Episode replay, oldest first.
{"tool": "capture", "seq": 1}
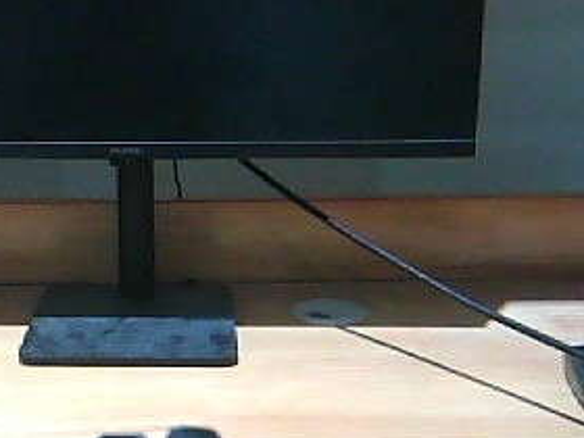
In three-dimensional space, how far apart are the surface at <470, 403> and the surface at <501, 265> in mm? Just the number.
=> 301
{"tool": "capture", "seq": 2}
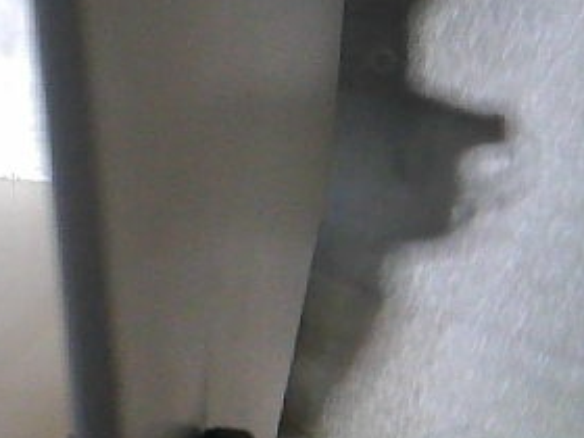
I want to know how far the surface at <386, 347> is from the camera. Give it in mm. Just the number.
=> 711
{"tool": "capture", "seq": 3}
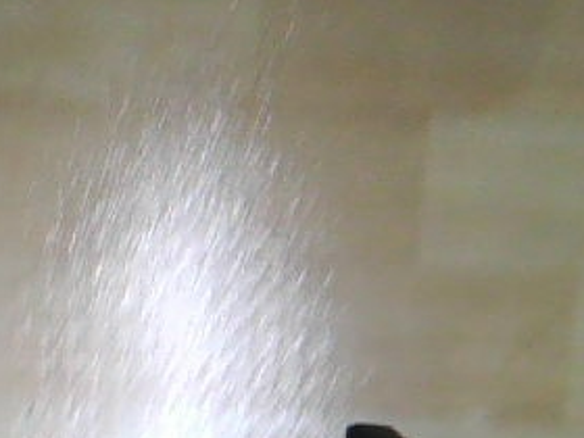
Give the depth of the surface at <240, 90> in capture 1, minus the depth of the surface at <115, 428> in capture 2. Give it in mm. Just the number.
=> 733
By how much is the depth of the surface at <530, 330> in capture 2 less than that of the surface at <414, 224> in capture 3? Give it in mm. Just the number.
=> 104
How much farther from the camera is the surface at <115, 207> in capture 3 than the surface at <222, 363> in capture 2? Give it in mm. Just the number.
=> 614
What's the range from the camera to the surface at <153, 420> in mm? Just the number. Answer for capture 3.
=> 763
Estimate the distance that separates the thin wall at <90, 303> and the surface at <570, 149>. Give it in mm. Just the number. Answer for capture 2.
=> 629
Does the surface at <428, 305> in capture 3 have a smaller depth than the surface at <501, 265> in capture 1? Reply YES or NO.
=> YES.
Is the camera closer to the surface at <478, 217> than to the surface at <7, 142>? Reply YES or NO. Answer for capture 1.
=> NO.
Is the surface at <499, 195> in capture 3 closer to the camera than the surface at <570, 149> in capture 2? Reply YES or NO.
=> NO.
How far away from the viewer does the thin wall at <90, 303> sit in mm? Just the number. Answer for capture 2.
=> 74
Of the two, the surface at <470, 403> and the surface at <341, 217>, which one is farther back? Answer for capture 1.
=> surface at <341, 217>
